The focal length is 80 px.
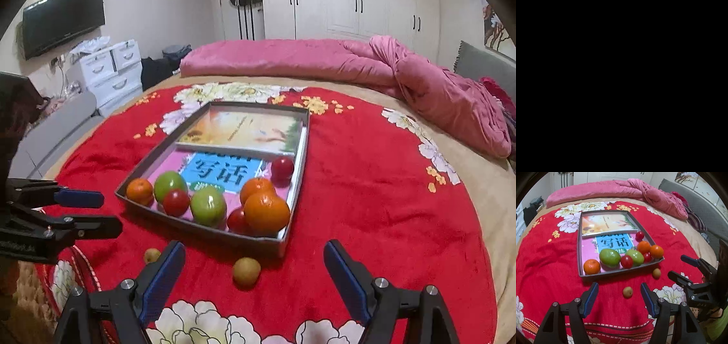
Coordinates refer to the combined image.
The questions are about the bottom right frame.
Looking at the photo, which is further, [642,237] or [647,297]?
[642,237]

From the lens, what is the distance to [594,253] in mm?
215

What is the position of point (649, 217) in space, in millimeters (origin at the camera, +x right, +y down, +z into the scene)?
(165, -255, 387)

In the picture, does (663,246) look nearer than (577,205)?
Yes

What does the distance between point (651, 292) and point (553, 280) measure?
216 mm

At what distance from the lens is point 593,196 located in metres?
0.469

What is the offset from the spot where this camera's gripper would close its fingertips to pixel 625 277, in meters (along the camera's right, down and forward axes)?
(0.013, 0.002, 0.067)

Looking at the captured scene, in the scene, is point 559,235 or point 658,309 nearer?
point 658,309

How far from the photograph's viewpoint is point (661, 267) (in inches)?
9.12

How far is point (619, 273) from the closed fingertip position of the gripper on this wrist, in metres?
0.051

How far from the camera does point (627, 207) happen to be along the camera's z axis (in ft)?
1.333

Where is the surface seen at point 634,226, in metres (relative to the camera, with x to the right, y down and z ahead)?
(0.055, -0.146, 0.302)

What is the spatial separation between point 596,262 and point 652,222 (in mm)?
352

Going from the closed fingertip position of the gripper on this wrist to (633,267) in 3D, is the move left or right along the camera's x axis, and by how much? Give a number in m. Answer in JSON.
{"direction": "right", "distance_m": 0.032}

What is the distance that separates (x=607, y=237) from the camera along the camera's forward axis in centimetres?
25.6

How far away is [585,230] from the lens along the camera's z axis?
0.795ft

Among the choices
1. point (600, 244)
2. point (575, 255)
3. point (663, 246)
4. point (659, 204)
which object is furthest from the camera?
point (659, 204)

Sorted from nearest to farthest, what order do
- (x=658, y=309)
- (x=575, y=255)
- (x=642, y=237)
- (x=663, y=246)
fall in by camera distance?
(x=658, y=309) < (x=575, y=255) < (x=642, y=237) < (x=663, y=246)

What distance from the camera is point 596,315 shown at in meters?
0.139

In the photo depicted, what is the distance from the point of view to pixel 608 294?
169 millimetres

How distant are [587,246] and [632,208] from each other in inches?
14.79

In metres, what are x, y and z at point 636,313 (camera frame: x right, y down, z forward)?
(0.036, 0.116, 0.157)

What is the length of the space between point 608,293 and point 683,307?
149 mm

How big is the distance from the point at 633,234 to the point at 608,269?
168 mm

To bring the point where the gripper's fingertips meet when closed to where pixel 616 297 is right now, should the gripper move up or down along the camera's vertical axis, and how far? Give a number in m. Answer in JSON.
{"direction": "down", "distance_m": 0.043}

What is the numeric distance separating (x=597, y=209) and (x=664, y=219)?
41.2 cm

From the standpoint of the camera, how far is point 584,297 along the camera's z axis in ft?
0.261
